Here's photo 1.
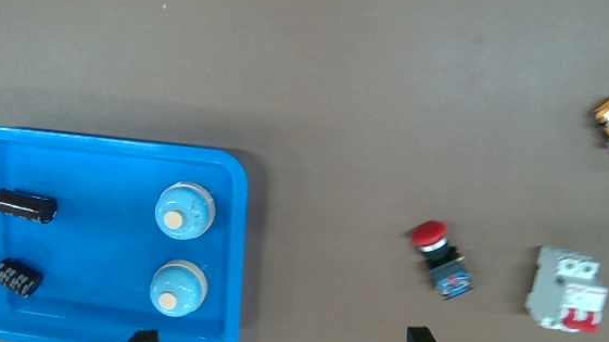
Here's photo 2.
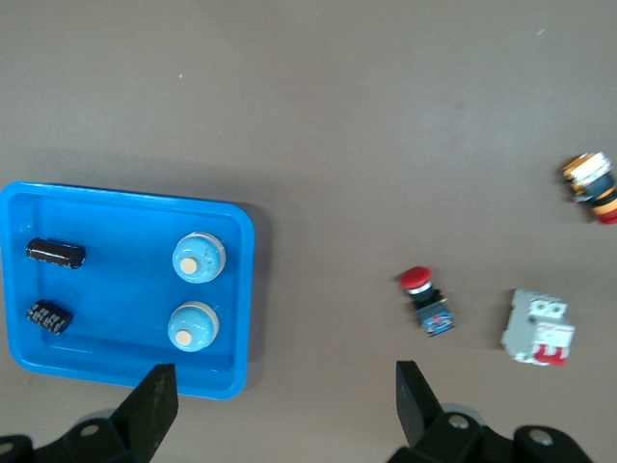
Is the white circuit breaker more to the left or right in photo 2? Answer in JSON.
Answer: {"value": "right"}
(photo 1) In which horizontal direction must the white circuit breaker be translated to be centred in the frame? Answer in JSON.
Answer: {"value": "left"}
